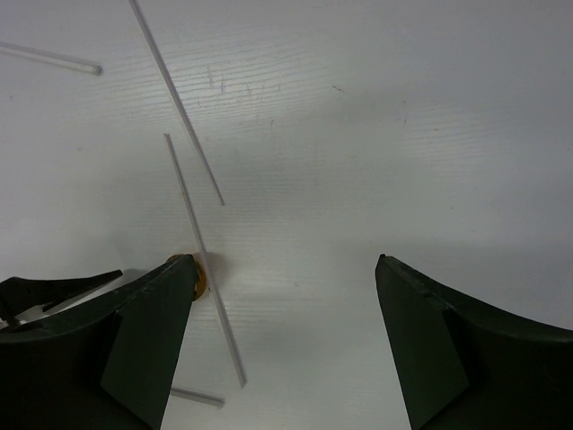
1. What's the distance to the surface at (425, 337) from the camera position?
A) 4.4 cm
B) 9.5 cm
B
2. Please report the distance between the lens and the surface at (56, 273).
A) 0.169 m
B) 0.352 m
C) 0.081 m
B
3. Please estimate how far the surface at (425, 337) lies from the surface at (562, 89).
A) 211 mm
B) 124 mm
A
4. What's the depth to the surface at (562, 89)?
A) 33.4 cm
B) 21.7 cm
B
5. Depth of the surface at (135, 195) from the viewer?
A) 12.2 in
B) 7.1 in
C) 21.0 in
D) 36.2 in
A
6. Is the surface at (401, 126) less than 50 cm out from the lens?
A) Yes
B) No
A
